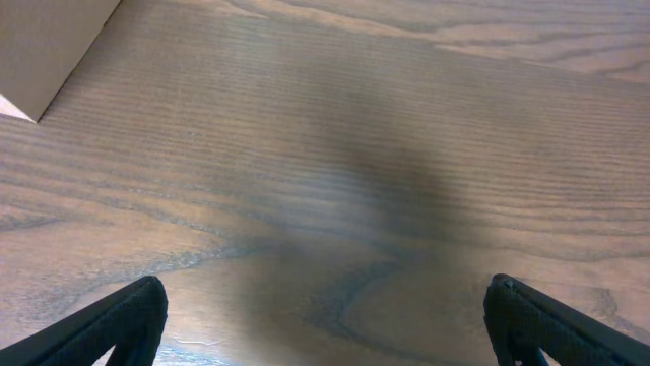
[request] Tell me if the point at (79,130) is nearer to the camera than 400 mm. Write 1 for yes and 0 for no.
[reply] 1
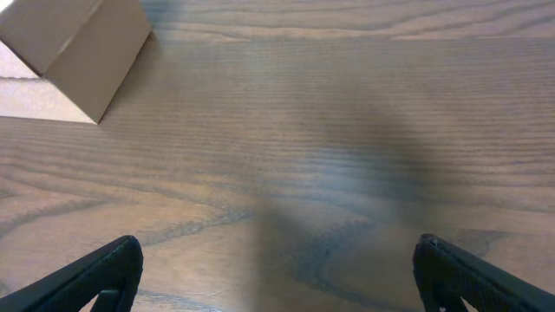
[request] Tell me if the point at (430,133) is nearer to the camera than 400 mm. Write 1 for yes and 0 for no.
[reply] 1
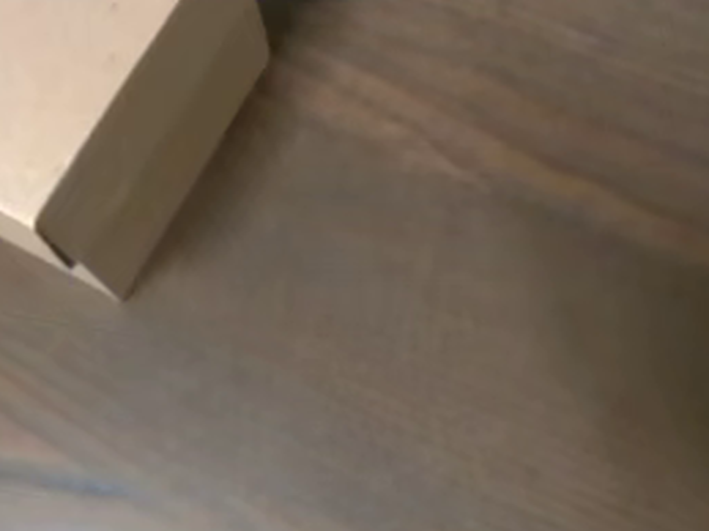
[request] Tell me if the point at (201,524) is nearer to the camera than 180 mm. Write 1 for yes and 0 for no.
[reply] 0
